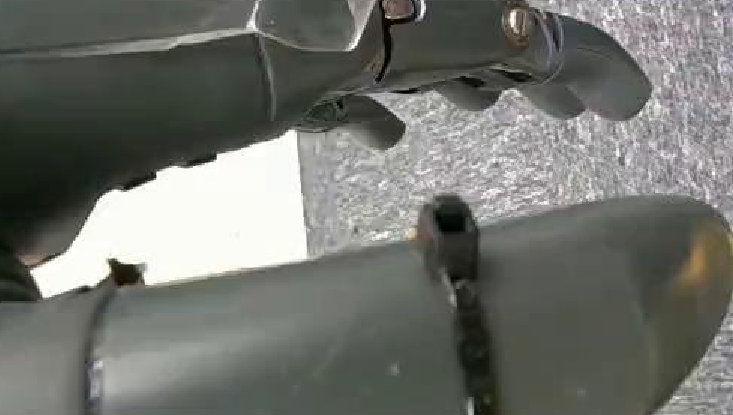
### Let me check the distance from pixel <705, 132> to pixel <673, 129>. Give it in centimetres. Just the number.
3.1

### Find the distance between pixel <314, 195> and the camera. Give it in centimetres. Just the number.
108.1

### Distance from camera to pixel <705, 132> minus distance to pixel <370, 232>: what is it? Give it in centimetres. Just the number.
-41.3

